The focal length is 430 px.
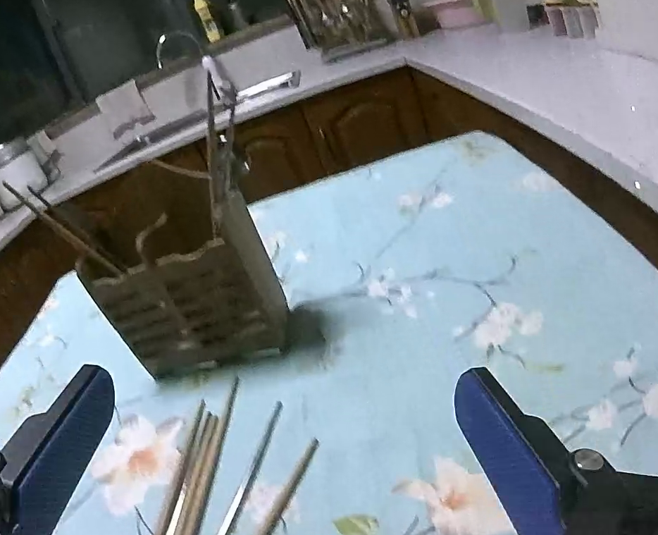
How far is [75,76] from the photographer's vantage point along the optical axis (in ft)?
5.862

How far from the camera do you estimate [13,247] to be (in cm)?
123.5

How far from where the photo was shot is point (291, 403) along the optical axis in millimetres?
320

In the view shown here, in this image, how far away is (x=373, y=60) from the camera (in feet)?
4.349

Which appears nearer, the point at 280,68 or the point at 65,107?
the point at 280,68

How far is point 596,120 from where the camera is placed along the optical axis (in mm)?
417

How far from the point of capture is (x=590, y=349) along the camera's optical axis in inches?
10.24

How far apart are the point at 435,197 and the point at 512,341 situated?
25.8 cm

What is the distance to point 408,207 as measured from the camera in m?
0.515

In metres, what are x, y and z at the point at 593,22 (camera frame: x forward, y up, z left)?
(0.704, 0.513, -0.597)

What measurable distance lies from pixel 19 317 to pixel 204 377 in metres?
1.227

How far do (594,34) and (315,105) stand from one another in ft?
2.780

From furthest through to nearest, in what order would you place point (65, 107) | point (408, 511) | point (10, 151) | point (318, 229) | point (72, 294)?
1. point (65, 107)
2. point (10, 151)
3. point (72, 294)
4. point (318, 229)
5. point (408, 511)

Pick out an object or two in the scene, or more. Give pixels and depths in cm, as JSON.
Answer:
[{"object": "white counter", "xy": [588, 93], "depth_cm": 49.3}, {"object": "slatted wooden utensil holder", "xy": [197, 302], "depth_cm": 34.6}]

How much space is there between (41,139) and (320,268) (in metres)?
2.008

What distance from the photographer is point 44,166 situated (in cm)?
179.5

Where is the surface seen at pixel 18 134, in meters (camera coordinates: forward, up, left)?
(1.881, 0.734, 1.716)

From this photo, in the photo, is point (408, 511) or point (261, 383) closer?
point (408, 511)
